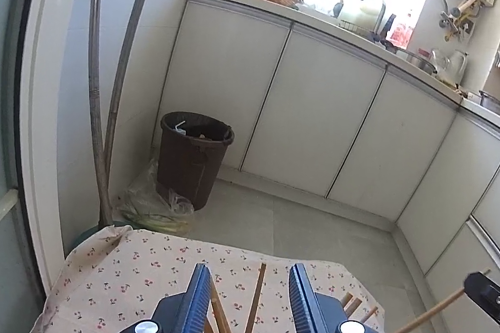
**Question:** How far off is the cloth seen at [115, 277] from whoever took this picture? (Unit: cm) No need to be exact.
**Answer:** 44 cm.

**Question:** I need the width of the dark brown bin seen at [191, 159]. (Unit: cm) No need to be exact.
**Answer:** 21 cm.

